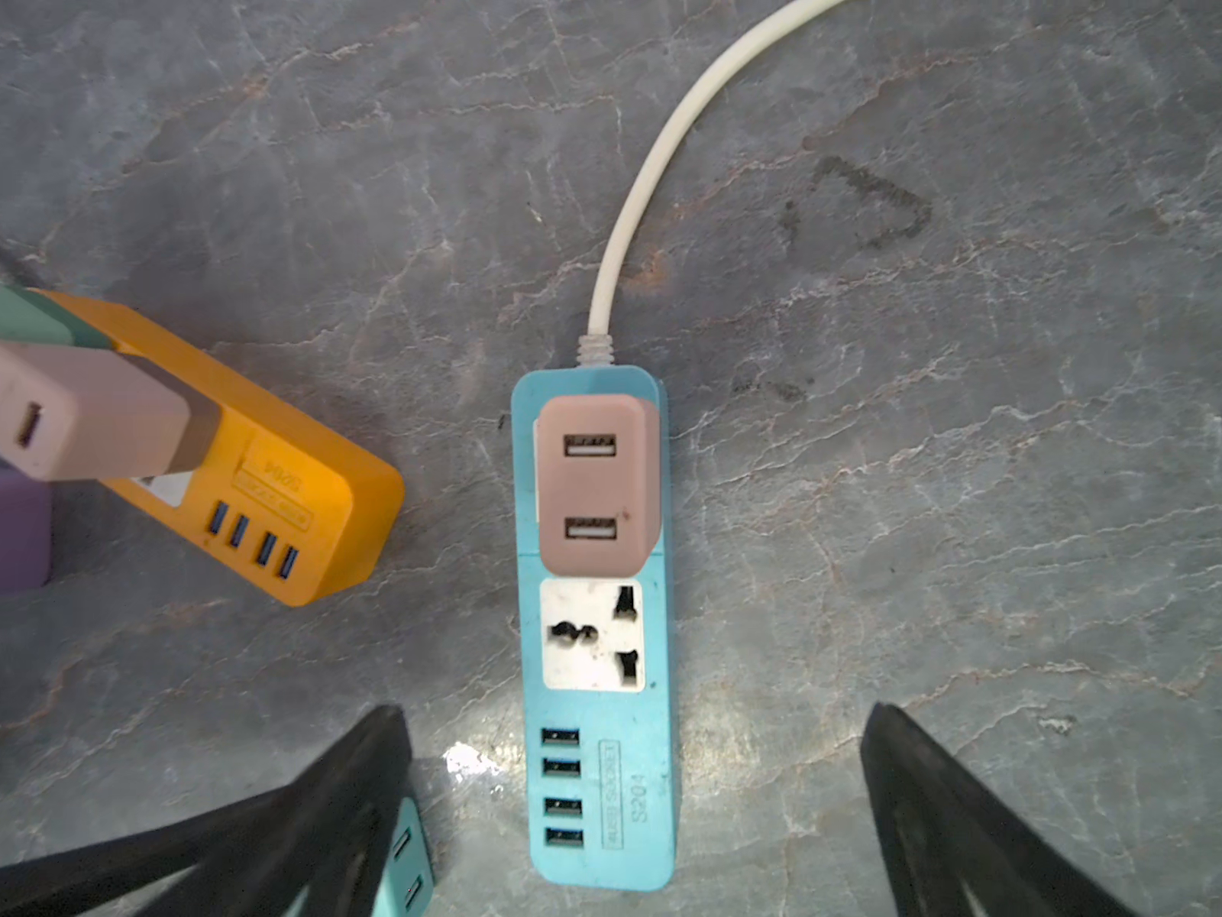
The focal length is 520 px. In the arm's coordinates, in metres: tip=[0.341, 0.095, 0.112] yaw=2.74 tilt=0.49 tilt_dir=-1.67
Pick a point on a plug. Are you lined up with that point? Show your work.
Plug: at (596, 483)
Spot straight below the gripper: (662, 613)
Error right in the image ~ -0.011 m
Error up in the image ~ 0.042 m
Image right, in the arm's axes = (cos(yaw), sin(yaw)) = (cos(2.74), sin(2.74)) = (-0.920, 0.391)
Image up, in the arm's axes = (-sin(yaw), cos(yaw)) = (-0.391, -0.920)
Move = error right * image right + error up * image up = -0.011 * (-0.920, 0.391) + 0.042 * (-0.391, -0.920) = (-0.006, -0.043) m
New position = tip + move = (0.341, 0.095) + (-0.006, -0.043) = (0.335, 0.052) m
Length of the move = sqrt((-0.006)**2 + (-0.043)**2) = 0.043 m
Lined up (within 0.02 m)? 0.043 >= 0.02, so no
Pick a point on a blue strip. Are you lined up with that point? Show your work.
Blue strip: at (657, 716)
Spot straight below the gripper: (662, 613)
Error right in the image ~ -0.002 m
Error up in the image ~ -0.030 m
Image right, in the arm's axes = (cos(yaw), sin(yaw)) = (cos(2.74), sin(2.74)) = (-0.920, 0.391)
Image up, in the arm's axes = (-sin(yaw), cos(yaw)) = (-0.391, -0.920)
Move = error right * image right + error up * image up = -0.002 * (-0.920, 0.391) + (-0.030) * (-0.391, -0.920) = (0.014, 0.027) m
New position = tip + move = (0.341, 0.095) + (0.014, 0.027) = (0.355, 0.122) m
Length of the move = sqrt(0.014**2 + 0.027**2) = 0.030 m
Lined up (within 0.02 m)? 0.030 >= 0.02, so no
